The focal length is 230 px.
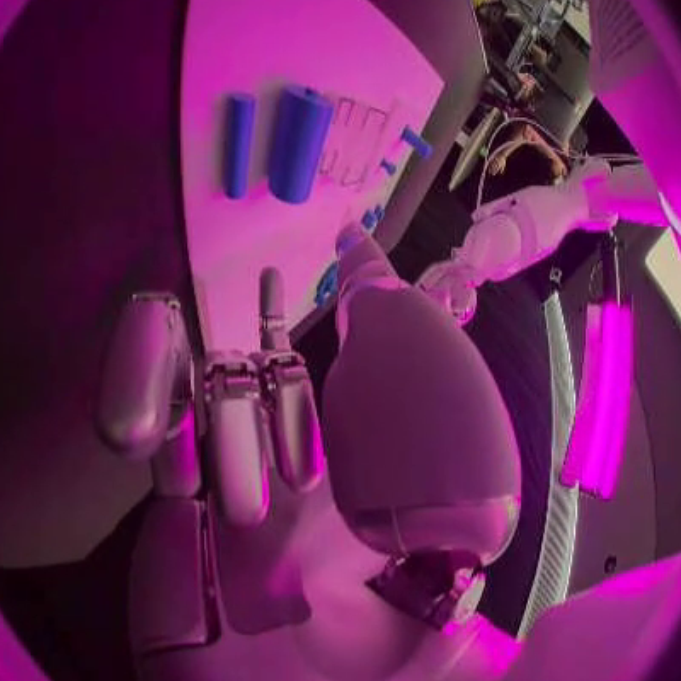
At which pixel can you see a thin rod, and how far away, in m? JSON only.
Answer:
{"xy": [239, 143], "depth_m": 0.092}

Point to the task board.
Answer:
(263, 22)

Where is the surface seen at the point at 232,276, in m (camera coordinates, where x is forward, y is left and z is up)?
(0.184, 0.095, 0.045)

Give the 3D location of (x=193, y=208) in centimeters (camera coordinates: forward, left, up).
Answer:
(11.1, 8.8, 6.3)

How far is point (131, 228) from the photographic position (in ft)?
0.279

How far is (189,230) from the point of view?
0.387 ft

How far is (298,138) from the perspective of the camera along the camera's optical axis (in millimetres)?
110

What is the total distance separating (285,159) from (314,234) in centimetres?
14.0

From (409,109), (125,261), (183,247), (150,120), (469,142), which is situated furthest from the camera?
(469,142)

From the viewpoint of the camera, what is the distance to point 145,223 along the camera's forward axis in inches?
3.58

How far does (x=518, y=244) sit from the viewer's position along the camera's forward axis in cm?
30.8

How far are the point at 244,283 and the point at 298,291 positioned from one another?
131mm

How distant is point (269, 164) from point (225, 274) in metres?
0.082

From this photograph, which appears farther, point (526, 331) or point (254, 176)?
point (526, 331)

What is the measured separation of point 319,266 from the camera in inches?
13.11

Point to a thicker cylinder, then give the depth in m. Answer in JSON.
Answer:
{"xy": [298, 143], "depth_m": 0.112}

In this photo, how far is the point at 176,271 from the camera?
0.130 metres

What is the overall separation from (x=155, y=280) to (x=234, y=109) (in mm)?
99

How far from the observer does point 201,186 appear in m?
0.106

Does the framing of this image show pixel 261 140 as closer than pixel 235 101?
No
